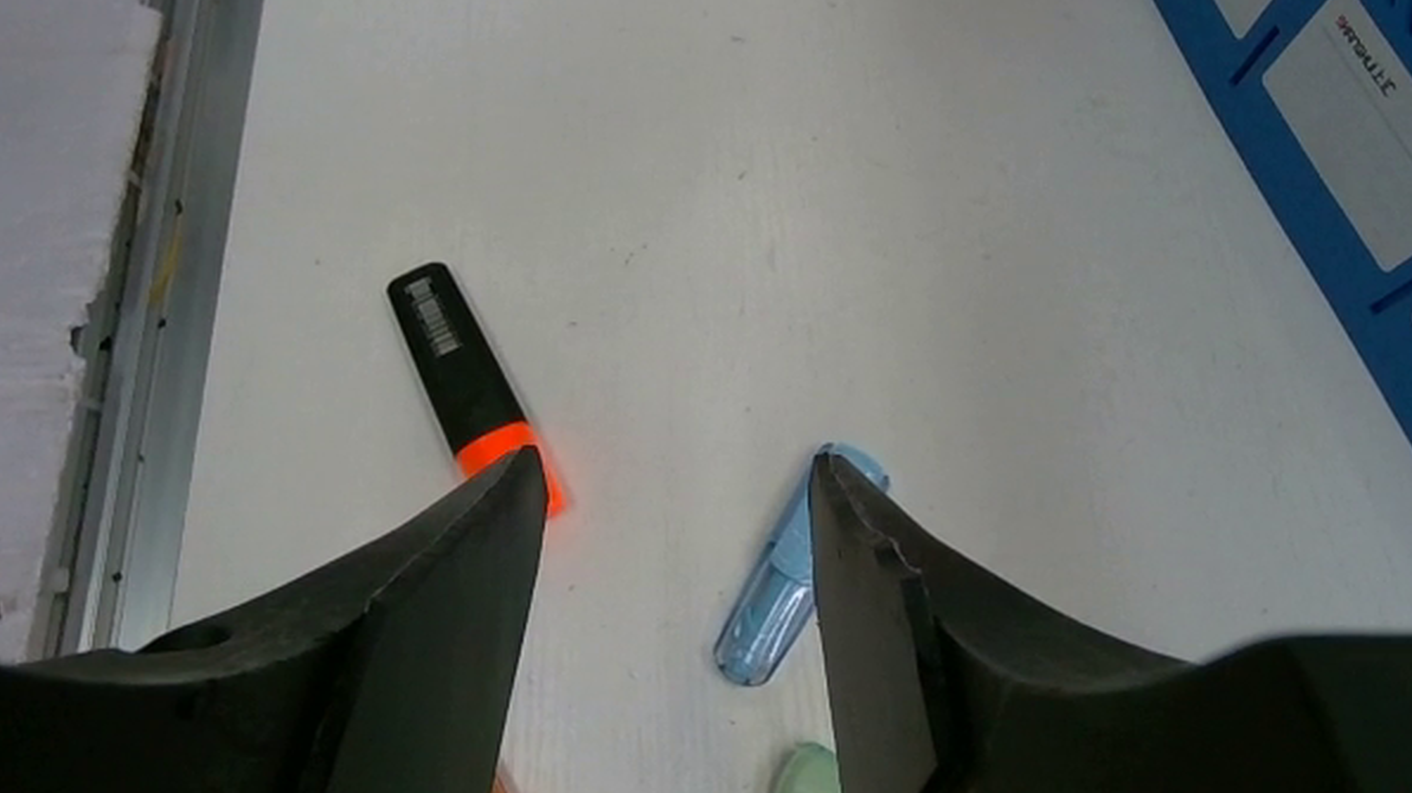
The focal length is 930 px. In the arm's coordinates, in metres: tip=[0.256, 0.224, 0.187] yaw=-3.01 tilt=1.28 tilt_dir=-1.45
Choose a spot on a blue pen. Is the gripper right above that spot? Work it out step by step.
Blue pen: at (768, 619)
Spot straight below the gripper: (675, 621)
Gap right in the picture: about 0.029 m
Gap up in the picture: about 0.000 m
Picture right, in the arm's axes = (cos(yaw), sin(yaw)) = (cos(-3.01), sin(-3.01)) = (-0.991, -0.131)
Picture up, in the arm's axes = (-sin(yaw), cos(yaw)) = (0.131, -0.991)
Move = gap right * picture right + gap up * picture up = 0.029 * (-0.991, -0.131) + 0.000 * (0.131, -0.991) = (-0.029, -0.004) m
Target = tip + move = (0.256, 0.224) + (-0.029, -0.004) = (0.227, 0.220) m
Distance to move = sqrt((-0.029)^2 + (-0.004)^2) = 0.029 m
Lined up (within 0.02 m)? 0.029 >= 0.02, so no
